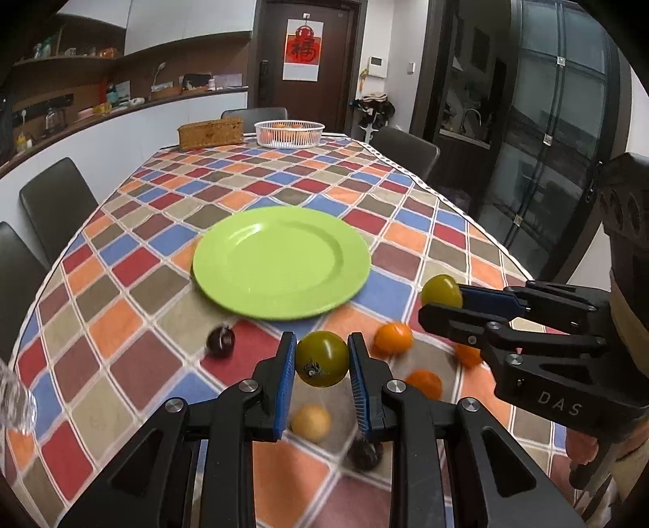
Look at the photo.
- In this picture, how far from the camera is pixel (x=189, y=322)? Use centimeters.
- Approximately 22.9 centimeters
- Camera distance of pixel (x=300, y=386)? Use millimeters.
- Approximately 196 millimeters
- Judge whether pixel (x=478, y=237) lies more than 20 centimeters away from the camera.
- Yes
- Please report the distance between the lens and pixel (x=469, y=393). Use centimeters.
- Approximately 19.4 centimeters
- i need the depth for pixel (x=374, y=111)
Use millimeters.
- Approximately 1758 millimeters
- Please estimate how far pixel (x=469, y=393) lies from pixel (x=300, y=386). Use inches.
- Approximately 6.5 inches
